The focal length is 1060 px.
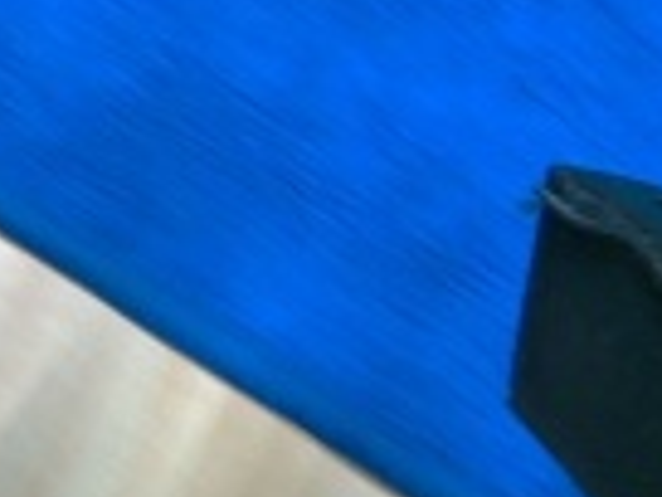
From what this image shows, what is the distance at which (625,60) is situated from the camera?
0.564ft

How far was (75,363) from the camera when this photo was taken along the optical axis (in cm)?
13.1

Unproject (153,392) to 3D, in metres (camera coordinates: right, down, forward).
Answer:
(-0.022, 0.018, 0.132)

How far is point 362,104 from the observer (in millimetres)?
158

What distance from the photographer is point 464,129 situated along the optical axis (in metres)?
0.16

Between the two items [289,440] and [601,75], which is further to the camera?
[601,75]

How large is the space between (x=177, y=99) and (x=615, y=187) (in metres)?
0.07

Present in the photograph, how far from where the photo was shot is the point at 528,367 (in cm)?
11.0

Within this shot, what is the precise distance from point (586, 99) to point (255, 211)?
0.176 ft

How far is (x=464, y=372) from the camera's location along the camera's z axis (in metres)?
0.14

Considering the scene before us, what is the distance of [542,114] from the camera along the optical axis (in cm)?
16.4

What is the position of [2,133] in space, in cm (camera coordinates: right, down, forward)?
(-4.6, -1.6, 14.3)

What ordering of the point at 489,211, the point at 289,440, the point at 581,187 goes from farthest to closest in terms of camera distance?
the point at 489,211
the point at 289,440
the point at 581,187

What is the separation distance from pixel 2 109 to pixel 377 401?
0.07 m

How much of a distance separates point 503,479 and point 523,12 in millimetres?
74

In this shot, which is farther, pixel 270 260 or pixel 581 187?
pixel 270 260

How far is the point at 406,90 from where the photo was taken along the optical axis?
0.16 metres

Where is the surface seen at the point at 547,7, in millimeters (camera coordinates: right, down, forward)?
(32, -37, 174)

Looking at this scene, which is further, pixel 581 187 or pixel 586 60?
pixel 586 60

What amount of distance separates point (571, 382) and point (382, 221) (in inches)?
2.02

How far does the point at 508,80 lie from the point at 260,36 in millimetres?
37

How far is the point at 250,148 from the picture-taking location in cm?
15.1

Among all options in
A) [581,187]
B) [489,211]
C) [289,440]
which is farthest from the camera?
[489,211]
